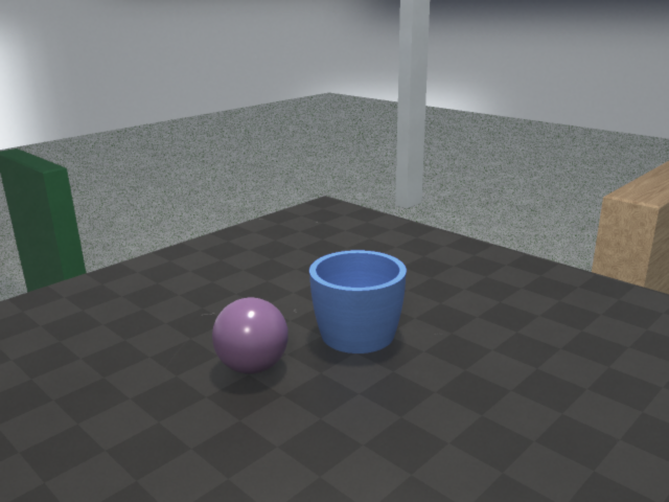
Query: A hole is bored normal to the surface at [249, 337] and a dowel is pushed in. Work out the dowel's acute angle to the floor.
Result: 27 degrees
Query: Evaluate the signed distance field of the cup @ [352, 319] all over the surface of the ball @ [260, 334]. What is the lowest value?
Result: 0.021 m
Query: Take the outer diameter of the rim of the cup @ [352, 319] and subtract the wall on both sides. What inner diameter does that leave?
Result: 0.047 m
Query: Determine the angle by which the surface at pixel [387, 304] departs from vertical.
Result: 4 degrees
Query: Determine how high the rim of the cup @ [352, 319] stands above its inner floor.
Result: 0.037 m
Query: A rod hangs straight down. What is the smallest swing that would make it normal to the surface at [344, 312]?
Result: 85 degrees
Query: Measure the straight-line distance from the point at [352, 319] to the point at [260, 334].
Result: 0.053 m
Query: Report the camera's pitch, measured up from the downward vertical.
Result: 67 degrees
